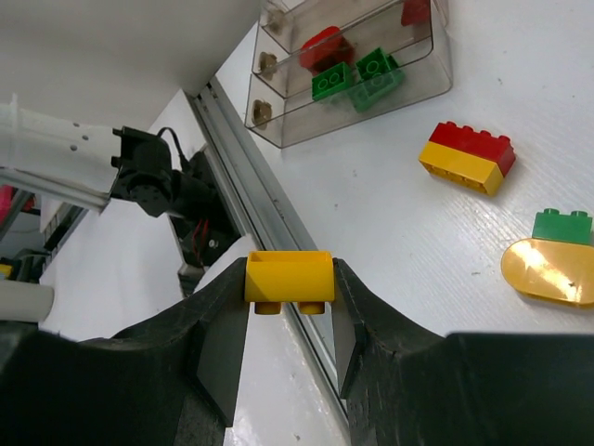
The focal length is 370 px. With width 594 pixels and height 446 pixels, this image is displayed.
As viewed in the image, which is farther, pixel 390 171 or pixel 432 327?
pixel 390 171

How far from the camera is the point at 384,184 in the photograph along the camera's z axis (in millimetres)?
371

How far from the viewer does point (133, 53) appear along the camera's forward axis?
24.70 inches

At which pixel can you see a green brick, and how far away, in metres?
(562, 226), 0.241 metres

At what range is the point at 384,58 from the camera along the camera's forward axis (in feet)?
1.22

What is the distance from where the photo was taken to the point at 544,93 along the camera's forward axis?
30.3cm

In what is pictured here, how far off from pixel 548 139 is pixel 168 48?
0.61 meters

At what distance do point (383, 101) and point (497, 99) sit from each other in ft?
0.35

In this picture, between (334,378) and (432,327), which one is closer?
(432,327)

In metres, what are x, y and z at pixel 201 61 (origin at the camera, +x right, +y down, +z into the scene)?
(-0.195, -0.299, 0.683)

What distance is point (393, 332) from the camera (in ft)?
0.25

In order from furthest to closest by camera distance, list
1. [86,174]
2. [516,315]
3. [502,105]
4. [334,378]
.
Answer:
[86,174] → [334,378] → [502,105] → [516,315]

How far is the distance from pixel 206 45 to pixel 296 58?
0.978 ft

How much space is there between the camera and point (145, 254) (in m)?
0.62

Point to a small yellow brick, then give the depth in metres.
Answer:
[289,280], 0.127 metres

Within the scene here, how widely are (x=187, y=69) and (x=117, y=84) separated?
126mm

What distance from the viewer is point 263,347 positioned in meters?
0.40

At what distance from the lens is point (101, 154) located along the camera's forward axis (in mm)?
397

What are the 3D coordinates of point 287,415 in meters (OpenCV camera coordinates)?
(-0.017, 0.191, 0.355)
